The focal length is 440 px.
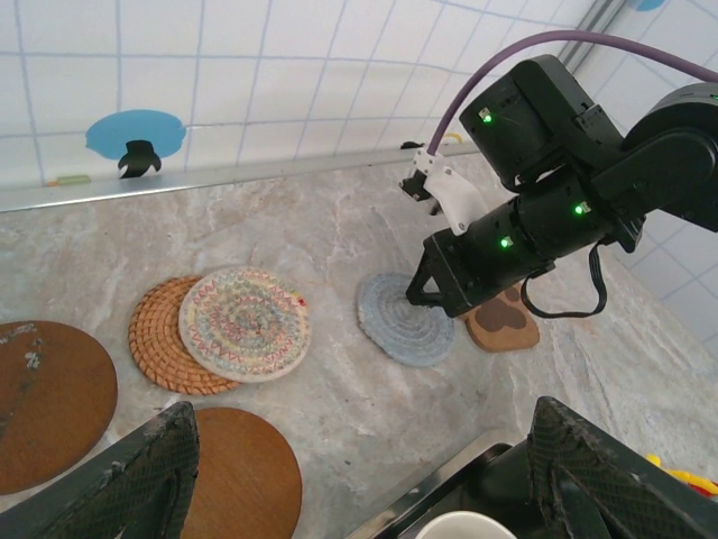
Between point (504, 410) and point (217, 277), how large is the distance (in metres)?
0.284

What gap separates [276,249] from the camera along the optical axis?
43.1 centimetres

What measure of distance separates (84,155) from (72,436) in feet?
0.874

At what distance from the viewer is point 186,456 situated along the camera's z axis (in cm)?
9.0

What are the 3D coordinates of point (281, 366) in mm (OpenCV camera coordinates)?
(-60, 74, 343)

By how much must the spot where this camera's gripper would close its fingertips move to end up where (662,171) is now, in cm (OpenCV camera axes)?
(15.8, -8.5, 13.2)

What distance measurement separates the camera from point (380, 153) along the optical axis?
24.94 inches

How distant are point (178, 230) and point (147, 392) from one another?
0.158m

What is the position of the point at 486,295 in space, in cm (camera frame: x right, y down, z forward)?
(10.1, 1.9, 34.5)

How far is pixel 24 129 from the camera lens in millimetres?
364

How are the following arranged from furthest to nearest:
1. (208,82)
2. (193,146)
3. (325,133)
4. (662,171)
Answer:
(325,133)
(193,146)
(208,82)
(662,171)

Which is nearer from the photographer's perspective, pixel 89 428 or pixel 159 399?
pixel 89 428

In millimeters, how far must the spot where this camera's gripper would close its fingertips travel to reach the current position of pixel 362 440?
263

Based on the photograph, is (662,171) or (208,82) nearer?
(662,171)

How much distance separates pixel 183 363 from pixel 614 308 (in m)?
0.520

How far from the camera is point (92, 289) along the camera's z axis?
1.121 ft

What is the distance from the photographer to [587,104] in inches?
11.11

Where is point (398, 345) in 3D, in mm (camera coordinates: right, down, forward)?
(38, 68, 405)

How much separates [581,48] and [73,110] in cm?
69.0

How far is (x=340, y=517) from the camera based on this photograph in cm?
30.0

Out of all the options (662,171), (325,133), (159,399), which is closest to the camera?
(662,171)

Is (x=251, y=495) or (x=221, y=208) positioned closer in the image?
(x=251, y=495)

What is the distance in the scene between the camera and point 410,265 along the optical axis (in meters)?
0.482

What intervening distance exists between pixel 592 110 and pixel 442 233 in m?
0.130

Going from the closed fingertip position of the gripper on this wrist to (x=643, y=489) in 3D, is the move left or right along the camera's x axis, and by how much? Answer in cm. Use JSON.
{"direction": "right", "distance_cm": 3.7}

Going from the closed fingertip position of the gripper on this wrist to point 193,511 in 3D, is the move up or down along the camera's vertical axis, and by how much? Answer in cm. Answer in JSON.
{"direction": "down", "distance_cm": 11.2}

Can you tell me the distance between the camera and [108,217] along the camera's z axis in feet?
1.274
